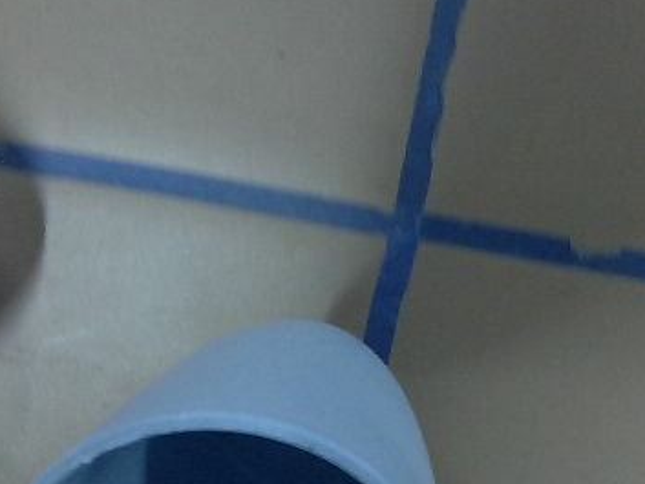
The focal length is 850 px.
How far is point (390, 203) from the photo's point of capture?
270mm

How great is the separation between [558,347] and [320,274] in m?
0.080

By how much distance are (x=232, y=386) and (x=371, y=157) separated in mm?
130

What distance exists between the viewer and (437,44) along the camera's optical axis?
0.860ft

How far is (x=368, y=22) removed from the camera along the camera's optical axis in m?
0.265

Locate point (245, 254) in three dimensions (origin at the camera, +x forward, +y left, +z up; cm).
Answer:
(27.8, 2.5, -0.4)

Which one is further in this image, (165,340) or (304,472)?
(165,340)

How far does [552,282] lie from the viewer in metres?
0.264

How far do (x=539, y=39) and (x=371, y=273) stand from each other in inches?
3.50

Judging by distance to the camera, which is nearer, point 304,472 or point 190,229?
point 304,472

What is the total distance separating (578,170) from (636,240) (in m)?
0.028

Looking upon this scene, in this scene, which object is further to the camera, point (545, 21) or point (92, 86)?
point (92, 86)

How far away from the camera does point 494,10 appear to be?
0.259 metres

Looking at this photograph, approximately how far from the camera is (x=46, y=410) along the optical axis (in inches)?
11.61

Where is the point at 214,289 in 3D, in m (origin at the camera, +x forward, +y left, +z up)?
(0.281, 0.035, -0.016)

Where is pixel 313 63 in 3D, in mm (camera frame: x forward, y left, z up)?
(268, 3, 56)

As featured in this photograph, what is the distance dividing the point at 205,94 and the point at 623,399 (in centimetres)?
16.5

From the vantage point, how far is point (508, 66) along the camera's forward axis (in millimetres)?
260

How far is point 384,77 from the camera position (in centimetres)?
26.6

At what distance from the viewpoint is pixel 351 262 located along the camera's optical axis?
0.896 feet

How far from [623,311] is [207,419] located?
172mm
